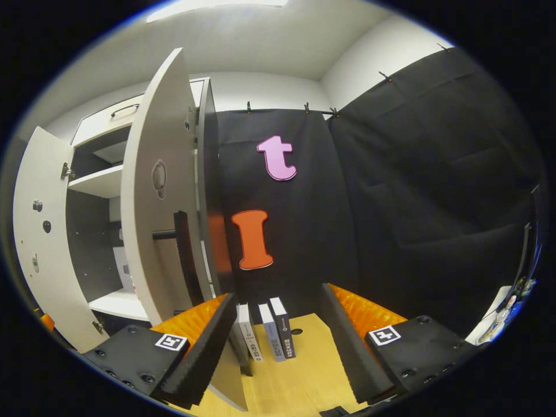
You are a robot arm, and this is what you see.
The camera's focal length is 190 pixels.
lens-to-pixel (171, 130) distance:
21.4 cm
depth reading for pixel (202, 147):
36.3 cm
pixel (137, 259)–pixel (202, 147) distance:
32.6 cm
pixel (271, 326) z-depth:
46.2 cm
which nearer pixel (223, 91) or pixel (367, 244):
pixel (367, 244)
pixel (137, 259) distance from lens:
11.1 cm
